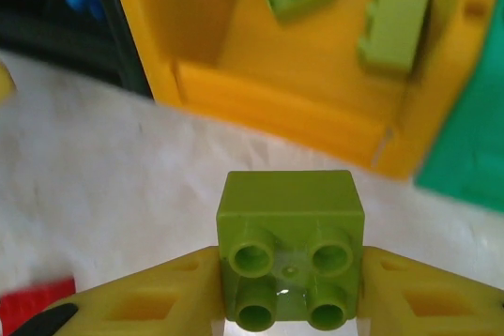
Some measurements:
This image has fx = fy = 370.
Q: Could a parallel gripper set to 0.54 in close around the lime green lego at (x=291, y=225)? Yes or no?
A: no
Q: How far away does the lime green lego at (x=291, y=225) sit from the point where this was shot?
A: The camera is 0.080 m from the lime green lego at (x=291, y=225).
